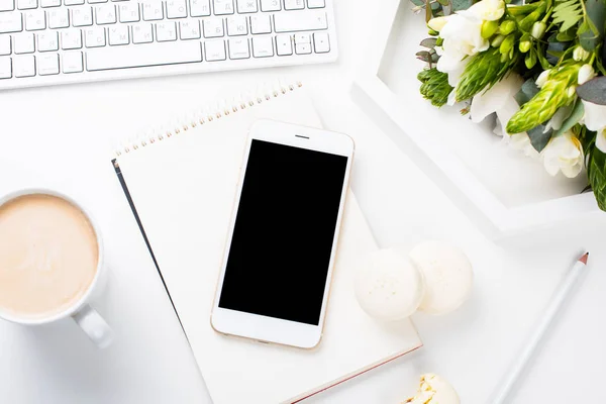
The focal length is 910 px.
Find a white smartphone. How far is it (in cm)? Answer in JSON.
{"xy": [284, 235], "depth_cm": 69.3}
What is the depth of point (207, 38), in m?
0.688
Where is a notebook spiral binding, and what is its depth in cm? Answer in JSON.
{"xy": [207, 116], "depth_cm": 69.4}
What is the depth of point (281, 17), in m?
0.690
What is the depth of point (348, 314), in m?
0.682
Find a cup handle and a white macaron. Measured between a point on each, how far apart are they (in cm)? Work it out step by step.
Cup handle: pixel (94, 326), depth ≈ 61.2 cm
White macaron: pixel (442, 276), depth ≈ 65.6 cm
Difference in the image plane ≈ 24.2 cm
Depth difference = 65.6 − 61.2 = 4.4 cm
Straight-line distance = √(difference in the image plane² + depth difference²) = √(24.2² + 4.4²) = 24.6 cm
